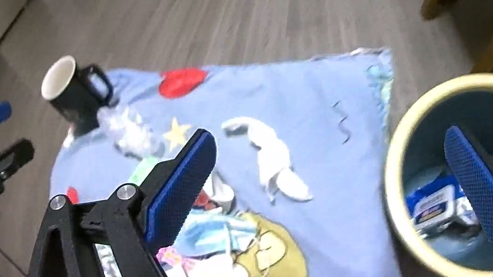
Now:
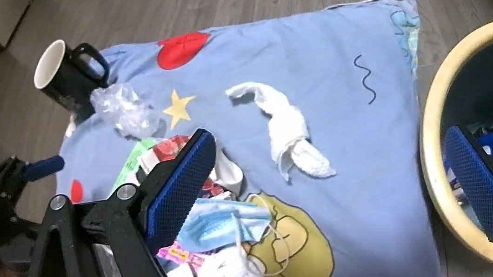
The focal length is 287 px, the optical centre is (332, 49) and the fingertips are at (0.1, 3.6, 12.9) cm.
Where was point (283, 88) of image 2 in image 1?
[271, 124]
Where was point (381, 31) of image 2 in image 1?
[357, 83]
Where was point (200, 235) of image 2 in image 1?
[196, 240]
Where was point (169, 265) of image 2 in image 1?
[165, 266]
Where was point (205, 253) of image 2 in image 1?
[197, 258]
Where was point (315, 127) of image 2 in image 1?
[297, 159]
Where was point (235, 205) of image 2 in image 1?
[227, 218]
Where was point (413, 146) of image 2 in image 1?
[378, 180]
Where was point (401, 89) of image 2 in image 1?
[370, 133]
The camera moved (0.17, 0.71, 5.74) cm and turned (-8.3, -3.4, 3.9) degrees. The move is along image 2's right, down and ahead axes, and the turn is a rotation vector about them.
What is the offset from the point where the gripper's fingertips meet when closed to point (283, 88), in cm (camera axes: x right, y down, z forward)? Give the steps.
Same point in image 1: (271, 124)
Lens distortion: too large to triangulate
Depth by eye ≈ 30.4 cm
Right of the camera = (x - centre x) · depth / focal length = (283 - 332) · 30.4 / 287 = -5.2 cm
Down from the camera = (y - centre y) · depth / focal length = (88 - 49) · 30.4 / 287 = 4.1 cm
Offset = (right, down, depth) - fingertips = (-5.2, 4.1, 30.4) - (0.1, 3.6, 12.9) = (-5.3, 0.5, 17.5) cm
Would the fingertips close on that exact spot? no
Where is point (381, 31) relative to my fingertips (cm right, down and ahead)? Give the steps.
Same point in image 1: (357, 83)
Lens distortion: small
With the camera's turn undone = (357, 83) rotated by (8.3, 3.4, -3.9) degrees = (375, 39)
Shift in y = 39 - 31 = 8 px, too small to triangulate
Depth by eye ≈ 32.5 cm
Right of the camera = (x - centre x) · depth / focal length = (381 - 332) · 32.5 / 287 = 5.5 cm
Down from the camera = (y - centre y) · depth / focal length = (31 - 49) · 32.5 / 287 = -2.0 cm
Offset = (right, down, depth) - fingertips = (5.5, -2.0, 32.5) - (0.1, 3.6, 12.9) = (5.4, -5.6, 19.6) cm
Would the fingertips close on that exact spot? no
